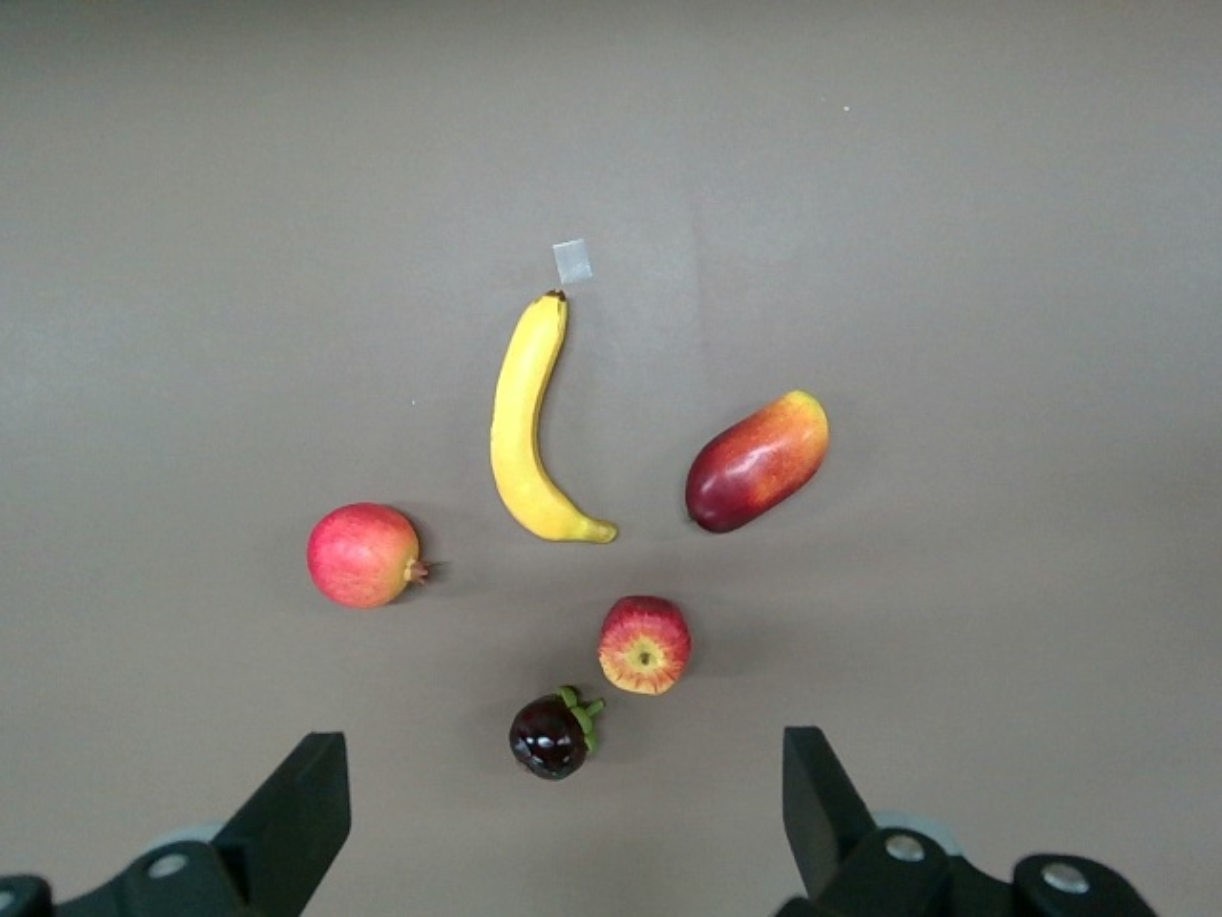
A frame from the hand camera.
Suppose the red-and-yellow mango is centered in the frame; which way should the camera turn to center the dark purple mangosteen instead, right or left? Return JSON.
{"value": "left"}
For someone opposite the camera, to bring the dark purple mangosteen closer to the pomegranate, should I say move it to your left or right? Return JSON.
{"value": "right"}
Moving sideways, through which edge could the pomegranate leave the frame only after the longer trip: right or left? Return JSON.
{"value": "right"}
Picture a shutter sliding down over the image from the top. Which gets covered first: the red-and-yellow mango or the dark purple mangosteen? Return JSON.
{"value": "the red-and-yellow mango"}
